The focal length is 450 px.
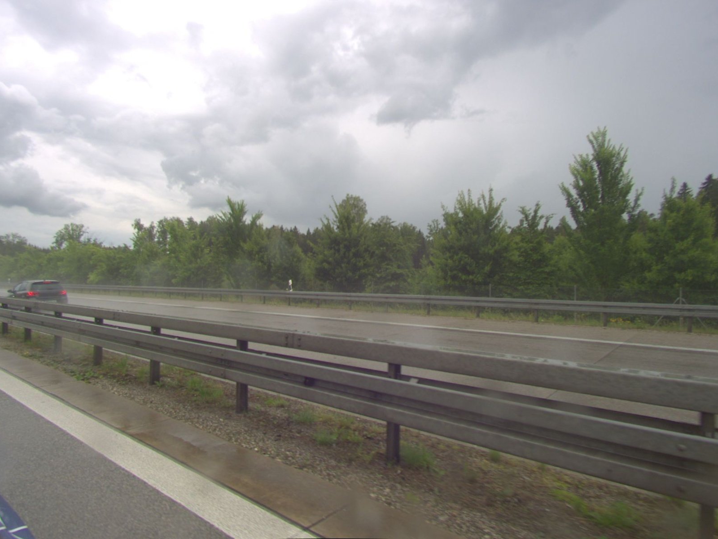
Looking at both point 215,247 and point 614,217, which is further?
point 215,247

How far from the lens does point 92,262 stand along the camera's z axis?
44.2 m

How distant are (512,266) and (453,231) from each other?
128 inches

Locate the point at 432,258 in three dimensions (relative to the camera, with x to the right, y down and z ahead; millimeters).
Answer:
(3164, -470, 19716)

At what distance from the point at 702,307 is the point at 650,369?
12461mm

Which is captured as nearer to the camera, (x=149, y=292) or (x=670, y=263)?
(x=670, y=263)

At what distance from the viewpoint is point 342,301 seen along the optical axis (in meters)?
20.2

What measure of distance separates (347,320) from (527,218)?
888cm

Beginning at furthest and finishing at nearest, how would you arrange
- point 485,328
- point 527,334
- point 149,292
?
point 149,292 > point 485,328 > point 527,334

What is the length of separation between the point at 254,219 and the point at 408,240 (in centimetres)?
1163

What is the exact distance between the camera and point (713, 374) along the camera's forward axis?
2.46 metres

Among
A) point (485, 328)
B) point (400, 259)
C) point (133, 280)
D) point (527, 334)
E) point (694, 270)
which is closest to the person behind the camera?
point (527, 334)

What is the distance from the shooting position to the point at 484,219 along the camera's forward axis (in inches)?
761

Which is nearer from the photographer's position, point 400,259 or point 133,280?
point 400,259

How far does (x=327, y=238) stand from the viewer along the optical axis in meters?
23.9

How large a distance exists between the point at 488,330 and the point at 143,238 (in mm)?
36389

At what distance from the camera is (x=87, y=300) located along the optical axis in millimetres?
17874

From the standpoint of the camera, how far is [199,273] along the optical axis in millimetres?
32539

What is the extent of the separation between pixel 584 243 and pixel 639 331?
525cm

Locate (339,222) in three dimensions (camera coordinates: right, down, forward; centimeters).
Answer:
(-111, -247, 2432)

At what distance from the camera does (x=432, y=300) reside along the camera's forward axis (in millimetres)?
17380

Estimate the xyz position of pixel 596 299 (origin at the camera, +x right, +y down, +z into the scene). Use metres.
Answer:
(8.73, 1.07, 17.01)

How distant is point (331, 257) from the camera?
76.7ft
